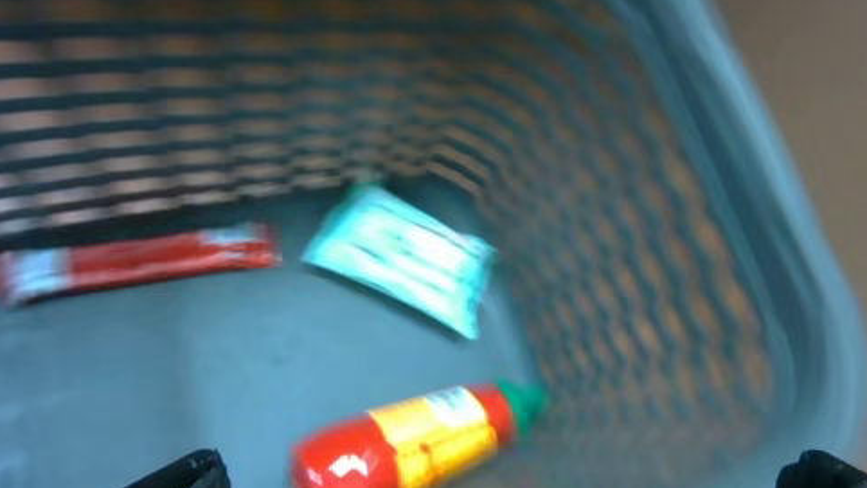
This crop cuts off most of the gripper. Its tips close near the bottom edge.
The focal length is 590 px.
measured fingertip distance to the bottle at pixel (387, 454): 28 cm
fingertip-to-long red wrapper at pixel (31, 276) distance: 38 cm
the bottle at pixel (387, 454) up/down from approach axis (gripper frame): 18 cm down
